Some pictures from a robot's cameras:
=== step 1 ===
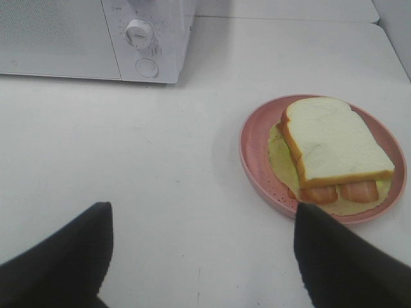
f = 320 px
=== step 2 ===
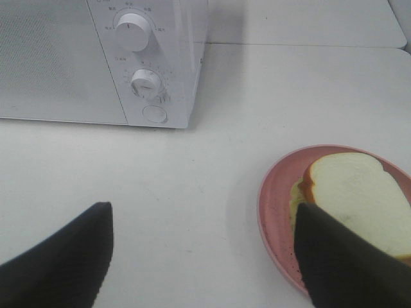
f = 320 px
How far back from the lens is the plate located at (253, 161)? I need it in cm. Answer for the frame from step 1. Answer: 43.0 centimeters.
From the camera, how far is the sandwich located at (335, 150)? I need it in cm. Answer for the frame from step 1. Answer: 38.6 centimeters.
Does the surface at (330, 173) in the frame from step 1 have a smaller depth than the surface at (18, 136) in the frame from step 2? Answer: Yes.
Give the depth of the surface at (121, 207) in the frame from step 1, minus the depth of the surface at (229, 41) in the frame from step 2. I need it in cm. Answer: -24.6 centimeters.
